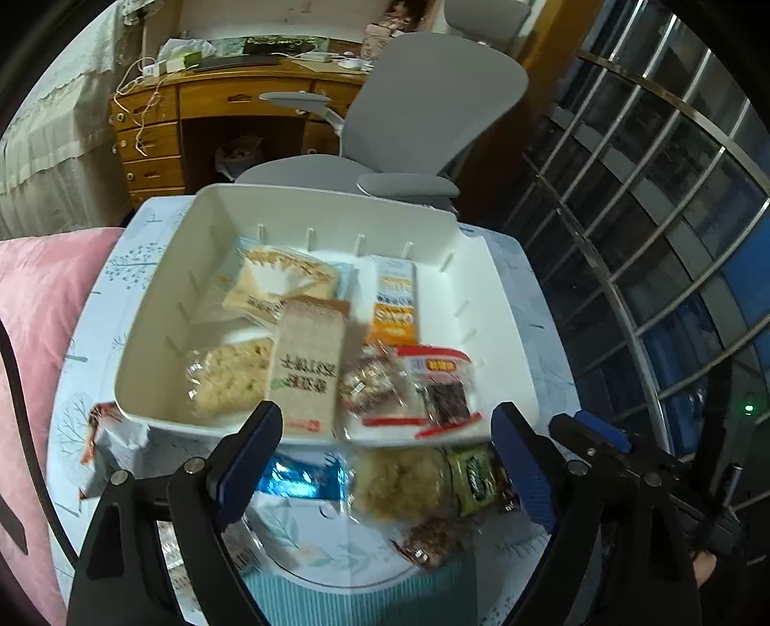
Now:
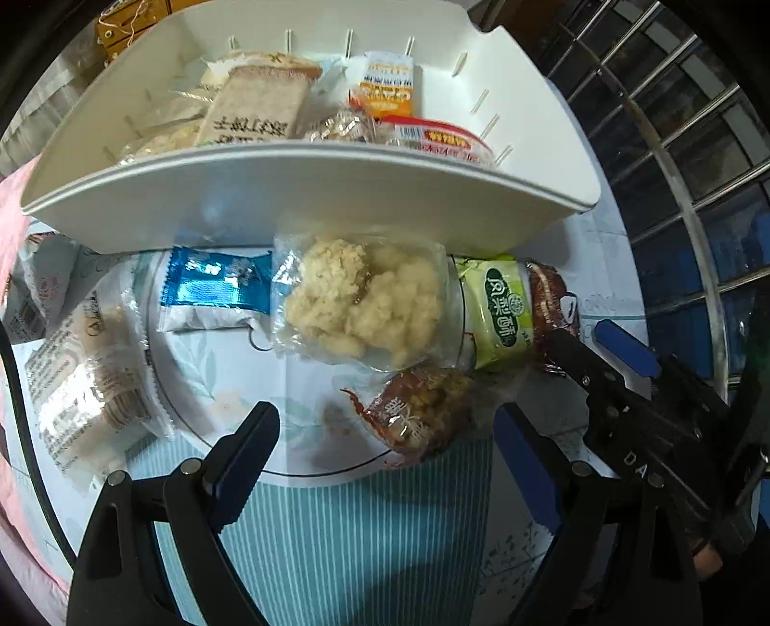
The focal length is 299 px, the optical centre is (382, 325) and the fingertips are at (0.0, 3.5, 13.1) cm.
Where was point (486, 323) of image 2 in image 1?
[465, 492]
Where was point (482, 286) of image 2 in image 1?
[463, 467]
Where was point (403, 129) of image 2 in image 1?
[411, 360]
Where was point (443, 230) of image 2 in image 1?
[440, 441]
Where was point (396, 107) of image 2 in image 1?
[404, 332]
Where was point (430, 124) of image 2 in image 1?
[429, 352]
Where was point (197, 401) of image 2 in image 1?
[285, 550]
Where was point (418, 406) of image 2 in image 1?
[432, 544]
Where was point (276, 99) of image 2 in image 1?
[324, 341]
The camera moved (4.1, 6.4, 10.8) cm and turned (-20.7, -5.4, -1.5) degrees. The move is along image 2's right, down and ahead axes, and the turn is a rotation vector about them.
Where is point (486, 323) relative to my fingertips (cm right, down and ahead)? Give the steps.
Match in image 1: (465, 492)
Lens distortion: too large to triangulate
Depth by eye ≈ 16.1 cm
Right of the camera ≈ 5.8 cm
Down from the camera ≈ -0.1 cm
Offset = (right, down, depth) - fingertips = (5.8, -0.1, 16.1) - (0.0, 3.5, 13.1) = (5.8, -3.6, 3.0) cm
Between the fingers? no
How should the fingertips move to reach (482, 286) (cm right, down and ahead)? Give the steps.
Match in image 1: (463, 467)
Lens distortion: too large to triangulate
Depth by eye ≈ 16.4 cm
Right of the camera ≈ 5.7 cm
Down from the camera ≈ -2.2 cm
Offset = (right, down, depth) - fingertips = (5.7, -2.2, 16.4) - (0.0, 3.5, 13.1) = (5.7, -5.7, 3.3) cm
Between the fingers? no
